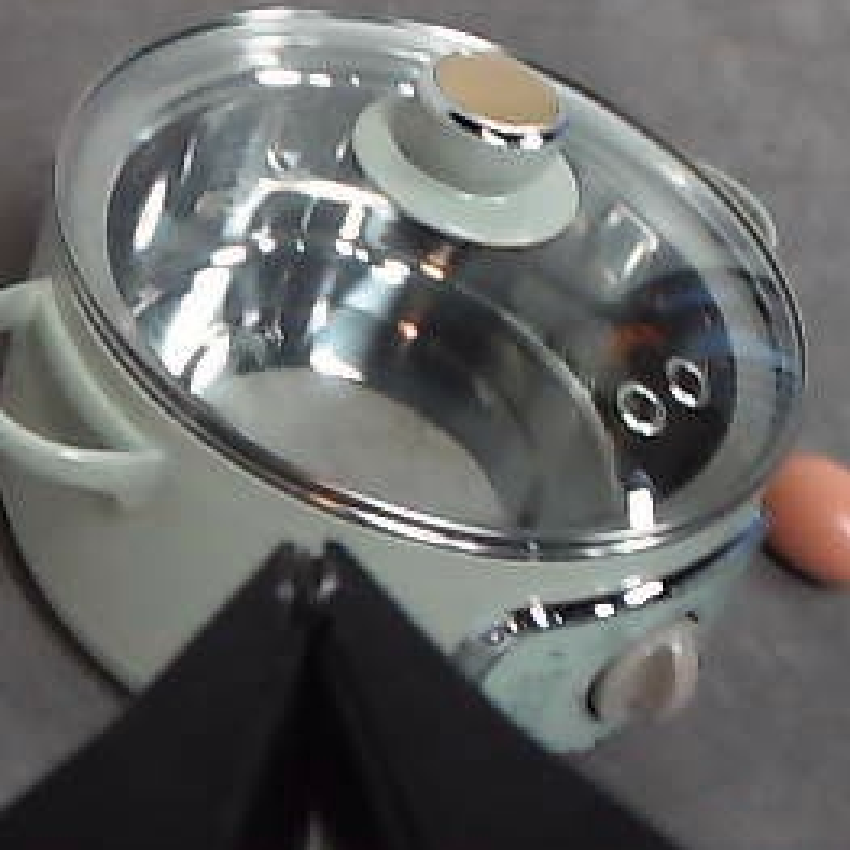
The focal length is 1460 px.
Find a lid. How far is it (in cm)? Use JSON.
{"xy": [395, 279], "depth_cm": 55.0}
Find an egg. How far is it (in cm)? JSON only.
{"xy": [835, 528], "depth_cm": 55.9}
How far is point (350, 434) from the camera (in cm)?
55.2
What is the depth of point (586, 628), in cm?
38.4
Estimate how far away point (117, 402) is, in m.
0.39
